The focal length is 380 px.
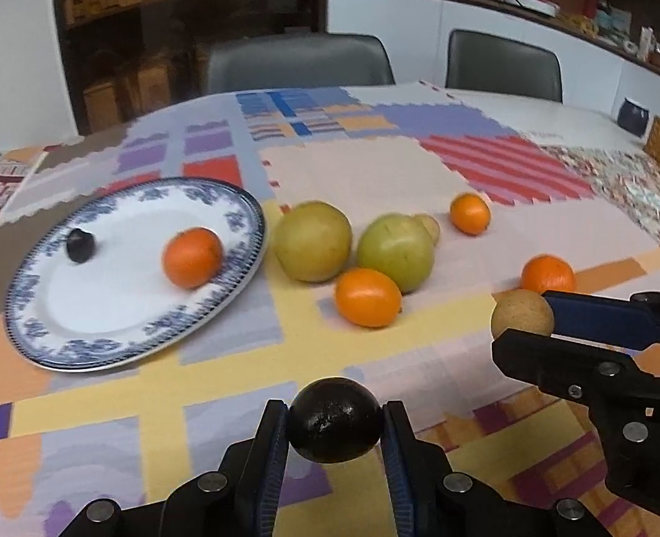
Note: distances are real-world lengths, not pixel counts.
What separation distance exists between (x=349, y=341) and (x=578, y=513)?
0.159m

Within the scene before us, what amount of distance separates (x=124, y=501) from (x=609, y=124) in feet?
3.732

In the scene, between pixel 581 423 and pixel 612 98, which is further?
pixel 612 98

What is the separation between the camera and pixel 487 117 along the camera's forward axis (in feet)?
1.834

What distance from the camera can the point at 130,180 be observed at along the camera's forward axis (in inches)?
14.81

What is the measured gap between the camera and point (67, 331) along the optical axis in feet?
0.670

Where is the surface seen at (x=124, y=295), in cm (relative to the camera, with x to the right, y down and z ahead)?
(-14.1, 1.5, 23.3)

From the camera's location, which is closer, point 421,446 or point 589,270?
point 421,446

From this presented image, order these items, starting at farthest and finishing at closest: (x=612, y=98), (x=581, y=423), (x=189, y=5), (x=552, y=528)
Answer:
1. (x=612, y=98)
2. (x=189, y=5)
3. (x=581, y=423)
4. (x=552, y=528)

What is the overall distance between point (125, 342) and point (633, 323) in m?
0.249

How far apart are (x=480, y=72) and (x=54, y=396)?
1050 millimetres

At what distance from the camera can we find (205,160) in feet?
1.320

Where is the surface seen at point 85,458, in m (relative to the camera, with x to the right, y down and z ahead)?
(-0.126, 0.092, 0.146)

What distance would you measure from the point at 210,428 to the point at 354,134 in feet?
1.280

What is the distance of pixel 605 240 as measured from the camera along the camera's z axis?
0.304 m

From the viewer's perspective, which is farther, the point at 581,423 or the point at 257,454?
the point at 581,423

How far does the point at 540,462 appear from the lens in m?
0.150

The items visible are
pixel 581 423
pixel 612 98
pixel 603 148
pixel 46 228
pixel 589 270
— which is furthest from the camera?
pixel 612 98

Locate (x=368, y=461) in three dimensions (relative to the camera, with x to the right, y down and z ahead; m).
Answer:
(0.018, 0.087, 0.155)

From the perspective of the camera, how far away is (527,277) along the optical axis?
221 millimetres

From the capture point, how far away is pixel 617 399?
0.077 meters

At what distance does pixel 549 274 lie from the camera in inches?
8.33

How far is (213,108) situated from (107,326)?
47.4cm
